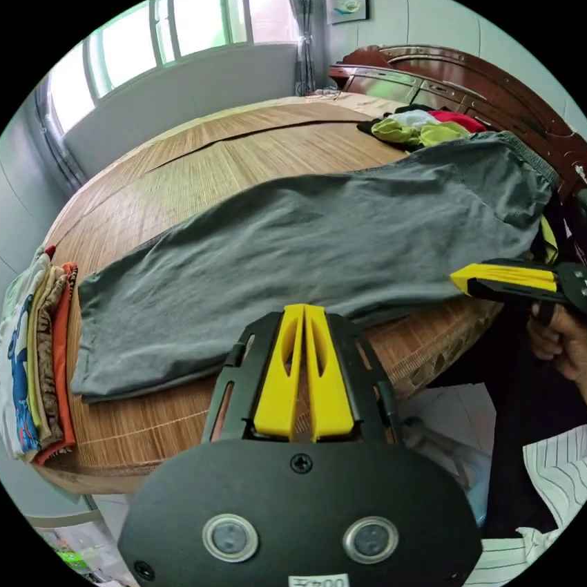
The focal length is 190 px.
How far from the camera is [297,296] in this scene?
0.207 m

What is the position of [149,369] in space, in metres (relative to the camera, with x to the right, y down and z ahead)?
(-0.168, 0.084, 0.180)

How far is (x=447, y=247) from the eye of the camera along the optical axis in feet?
0.746

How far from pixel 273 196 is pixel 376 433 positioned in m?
0.324

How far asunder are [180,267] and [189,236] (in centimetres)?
6.0

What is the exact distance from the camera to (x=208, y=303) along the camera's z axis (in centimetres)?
22.2

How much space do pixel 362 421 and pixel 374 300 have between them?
0.501 feet

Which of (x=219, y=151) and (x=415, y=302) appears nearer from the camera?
(x=415, y=302)

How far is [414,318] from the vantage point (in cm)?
20.1

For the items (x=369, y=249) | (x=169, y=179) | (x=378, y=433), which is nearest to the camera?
(x=378, y=433)

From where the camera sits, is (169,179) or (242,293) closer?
(242,293)

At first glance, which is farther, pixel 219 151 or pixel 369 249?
pixel 219 151

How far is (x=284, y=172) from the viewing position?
0.394 m

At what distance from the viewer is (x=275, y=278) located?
8.78 inches

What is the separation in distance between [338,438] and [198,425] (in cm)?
17.4

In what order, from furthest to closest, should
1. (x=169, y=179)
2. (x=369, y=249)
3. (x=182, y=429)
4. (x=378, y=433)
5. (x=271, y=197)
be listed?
(x=169, y=179) > (x=271, y=197) > (x=369, y=249) > (x=182, y=429) > (x=378, y=433)

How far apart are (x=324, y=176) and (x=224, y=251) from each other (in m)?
0.227

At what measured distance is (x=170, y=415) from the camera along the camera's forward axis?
16.3 centimetres

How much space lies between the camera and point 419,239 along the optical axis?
0.240m

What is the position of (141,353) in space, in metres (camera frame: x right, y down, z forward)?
(-0.188, 0.068, 0.190)

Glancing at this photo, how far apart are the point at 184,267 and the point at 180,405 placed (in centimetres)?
18.1

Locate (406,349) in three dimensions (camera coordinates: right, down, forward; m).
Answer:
(0.122, 0.058, 0.185)

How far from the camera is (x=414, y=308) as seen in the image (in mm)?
198
